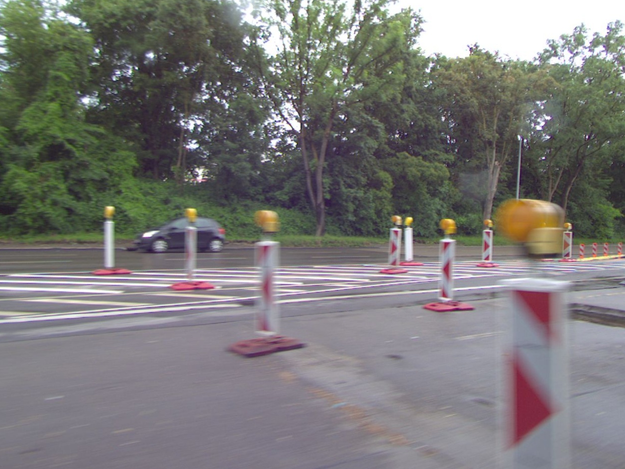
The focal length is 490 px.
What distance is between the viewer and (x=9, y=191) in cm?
2091

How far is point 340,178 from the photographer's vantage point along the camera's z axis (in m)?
30.6

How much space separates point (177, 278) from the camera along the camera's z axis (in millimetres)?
10800

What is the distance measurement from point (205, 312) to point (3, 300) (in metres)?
3.34

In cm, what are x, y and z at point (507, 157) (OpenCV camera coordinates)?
(1786, -682, 4648)

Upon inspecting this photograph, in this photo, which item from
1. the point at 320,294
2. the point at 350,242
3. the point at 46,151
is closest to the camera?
the point at 320,294

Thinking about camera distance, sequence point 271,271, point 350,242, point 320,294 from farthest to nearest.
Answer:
point 350,242 → point 320,294 → point 271,271

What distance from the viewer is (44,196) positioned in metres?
20.8

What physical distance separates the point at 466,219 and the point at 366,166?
30.4 ft

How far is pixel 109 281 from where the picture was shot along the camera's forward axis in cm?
1006

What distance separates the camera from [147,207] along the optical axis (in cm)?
2465

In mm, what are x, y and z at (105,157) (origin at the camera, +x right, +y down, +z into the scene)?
(-11213, -4023, 26060)

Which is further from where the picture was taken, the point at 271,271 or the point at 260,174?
the point at 260,174

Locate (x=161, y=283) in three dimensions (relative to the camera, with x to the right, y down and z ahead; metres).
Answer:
(-3.17, 0.98, 10.21)

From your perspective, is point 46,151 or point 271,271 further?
point 46,151

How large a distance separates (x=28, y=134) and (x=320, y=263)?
17.6 metres

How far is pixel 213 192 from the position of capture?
2831 cm

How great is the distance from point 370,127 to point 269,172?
6.71 meters

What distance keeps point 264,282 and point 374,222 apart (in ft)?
88.5

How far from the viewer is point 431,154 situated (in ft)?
126

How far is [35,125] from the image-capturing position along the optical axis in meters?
21.3

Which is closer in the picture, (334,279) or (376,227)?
(334,279)

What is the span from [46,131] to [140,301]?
663 inches
